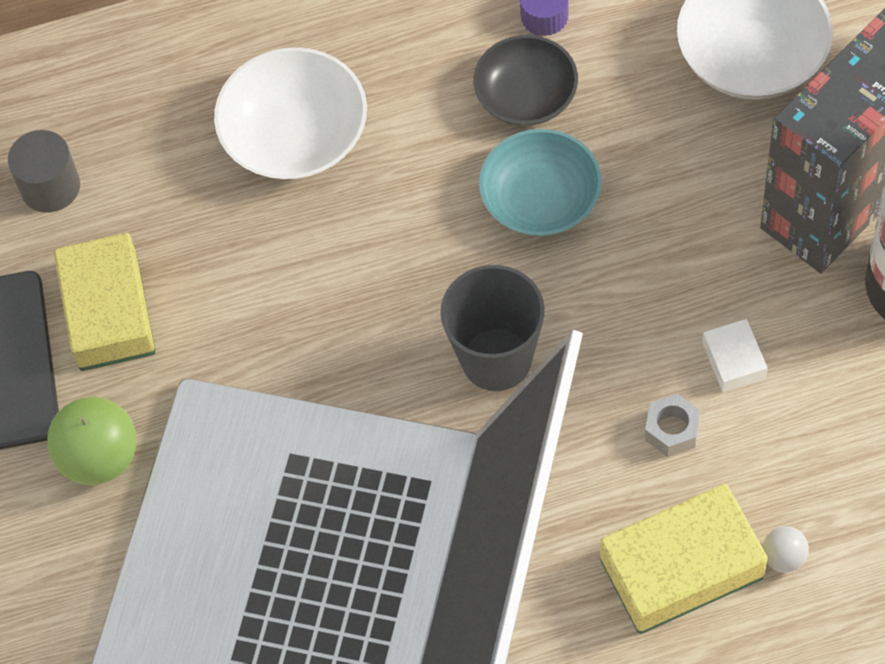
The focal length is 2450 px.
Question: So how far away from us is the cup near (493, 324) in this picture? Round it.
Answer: The depth of the cup near (493, 324) is 6 feet.

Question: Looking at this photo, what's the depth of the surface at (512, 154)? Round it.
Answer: Seen from the camera, the surface at (512, 154) lies at a depth of 6 feet.

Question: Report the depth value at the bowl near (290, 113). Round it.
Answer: Looking through the camera, the bowl near (290, 113) is about 7 feet away.

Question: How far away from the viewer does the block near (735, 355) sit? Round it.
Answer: The depth of the block near (735, 355) is 6 feet.

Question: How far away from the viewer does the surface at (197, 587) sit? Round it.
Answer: The surface at (197, 587) lies at roughly 6 feet from the camera.

